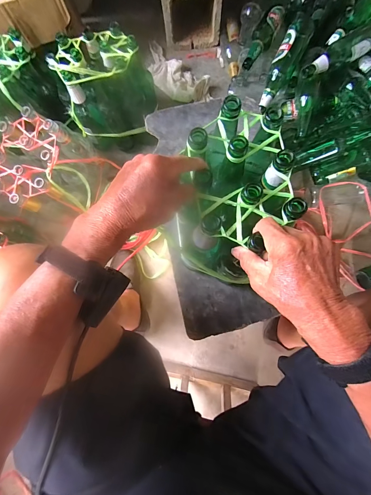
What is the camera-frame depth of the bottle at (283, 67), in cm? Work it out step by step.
Edge pixels: (309, 15), (261, 111)
Real span across the line of sight ≈ 31.5 cm
Span in pixels = √((309 - 261)² + (111 - 15)²) = 107 px
Focal length ≈ 260 px
Depth = focal length · real span / span in pixels = 260 · 31.5 / 107 = 76.5 cm
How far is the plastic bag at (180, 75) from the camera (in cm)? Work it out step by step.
Edge pixels: (149, 43), (209, 99)
Real span across the line of sight ≈ 28.8 cm
Span in pixels = √((209 - 149)² + (99 - 43)²) = 82 px
Depth = focal length · real span / span in pixels = 260 · 28.8 / 82 = 91.3 cm
